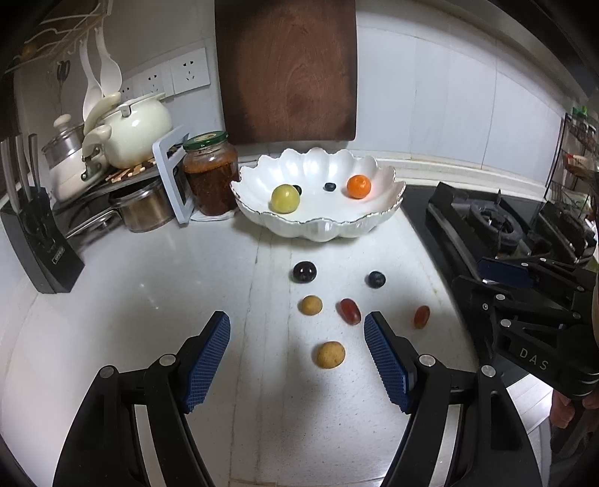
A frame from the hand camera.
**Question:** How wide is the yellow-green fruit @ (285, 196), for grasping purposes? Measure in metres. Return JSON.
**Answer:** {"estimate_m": 0.046}

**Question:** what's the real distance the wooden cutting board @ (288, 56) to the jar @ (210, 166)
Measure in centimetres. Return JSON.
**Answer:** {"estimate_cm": 25.5}

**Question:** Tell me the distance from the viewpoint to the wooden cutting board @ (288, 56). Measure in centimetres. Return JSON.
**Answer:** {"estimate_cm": 30.8}

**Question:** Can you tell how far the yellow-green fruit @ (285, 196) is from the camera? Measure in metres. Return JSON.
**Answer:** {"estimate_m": 0.359}

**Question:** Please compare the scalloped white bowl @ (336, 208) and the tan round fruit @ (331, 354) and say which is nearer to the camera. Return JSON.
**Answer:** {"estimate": "tan round fruit"}

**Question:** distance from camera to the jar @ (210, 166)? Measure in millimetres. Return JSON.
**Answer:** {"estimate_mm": 336}

